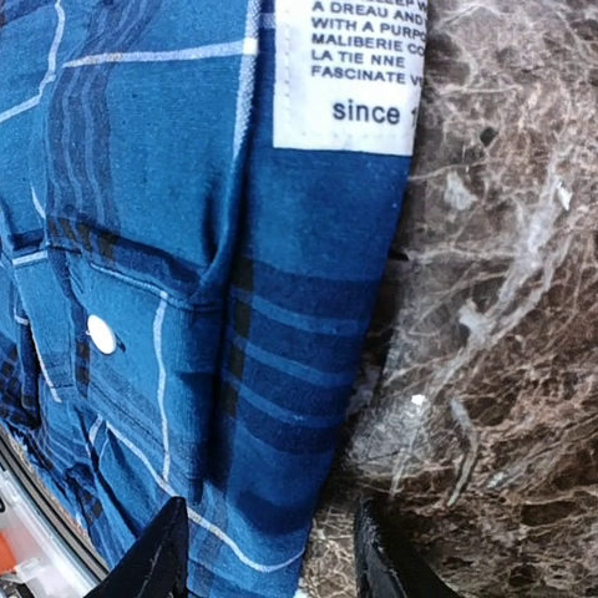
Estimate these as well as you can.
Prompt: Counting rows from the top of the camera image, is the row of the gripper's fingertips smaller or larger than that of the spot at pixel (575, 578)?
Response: smaller

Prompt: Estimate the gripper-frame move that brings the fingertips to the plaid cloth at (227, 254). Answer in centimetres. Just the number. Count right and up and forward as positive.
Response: (-0.8, +6.1, +1.2)

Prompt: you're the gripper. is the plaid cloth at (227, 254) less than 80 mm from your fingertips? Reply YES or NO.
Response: YES

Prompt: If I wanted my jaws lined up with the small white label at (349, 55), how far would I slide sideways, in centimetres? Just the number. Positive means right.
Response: +1.3

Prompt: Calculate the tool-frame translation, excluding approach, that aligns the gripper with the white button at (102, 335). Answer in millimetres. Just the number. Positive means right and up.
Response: (-48, +28)

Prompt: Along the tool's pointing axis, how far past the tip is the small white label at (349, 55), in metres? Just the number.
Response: 0.010

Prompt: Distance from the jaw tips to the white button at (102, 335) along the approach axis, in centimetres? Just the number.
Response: 3.7

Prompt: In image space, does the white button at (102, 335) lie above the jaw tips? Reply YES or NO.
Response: YES

